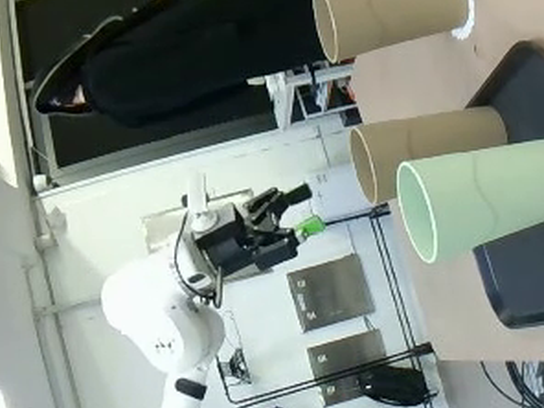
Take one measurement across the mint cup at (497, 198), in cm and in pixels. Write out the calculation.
Actual span ≈ 7.0 cm
Endpoints: (485, 149), (506, 233)
Span in pixels = √((506 − 485)² + (233 − 149)²) = 87 px
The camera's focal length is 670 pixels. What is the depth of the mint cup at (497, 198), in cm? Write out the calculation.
Depth = focal length × actual span ÷ span in pixels = 670 × 7.0 ÷ 87 = 53.9 cm
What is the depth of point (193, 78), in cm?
248.2
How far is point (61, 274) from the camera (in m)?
4.230
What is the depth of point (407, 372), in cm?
403.9
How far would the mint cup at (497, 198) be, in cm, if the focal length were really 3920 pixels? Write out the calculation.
Depth = focal length × actual span ÷ span in pixels = 3920 × 7.0 ÷ 87 = 315.4 cm
